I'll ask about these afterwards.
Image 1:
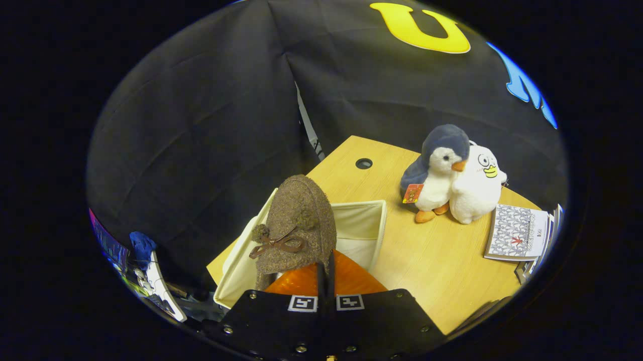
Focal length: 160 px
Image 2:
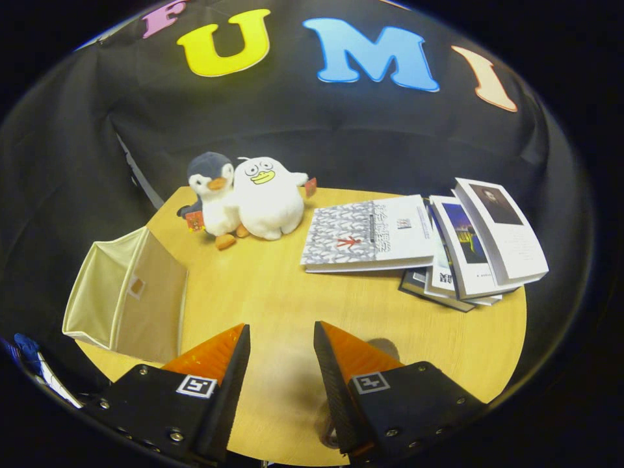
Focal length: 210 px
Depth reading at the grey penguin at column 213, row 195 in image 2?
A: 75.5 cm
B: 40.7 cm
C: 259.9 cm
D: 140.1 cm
B
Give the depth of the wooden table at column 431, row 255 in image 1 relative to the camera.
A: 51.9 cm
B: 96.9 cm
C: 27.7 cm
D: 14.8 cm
C
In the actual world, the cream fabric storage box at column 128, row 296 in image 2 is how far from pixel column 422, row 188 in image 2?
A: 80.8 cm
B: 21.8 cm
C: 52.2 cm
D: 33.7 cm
A
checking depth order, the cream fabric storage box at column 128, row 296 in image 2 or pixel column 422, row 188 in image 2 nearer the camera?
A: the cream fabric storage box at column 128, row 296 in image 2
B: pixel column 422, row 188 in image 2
A
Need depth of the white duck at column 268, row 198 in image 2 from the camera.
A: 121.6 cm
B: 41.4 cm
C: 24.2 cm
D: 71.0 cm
B
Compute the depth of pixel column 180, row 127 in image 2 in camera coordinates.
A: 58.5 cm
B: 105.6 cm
A
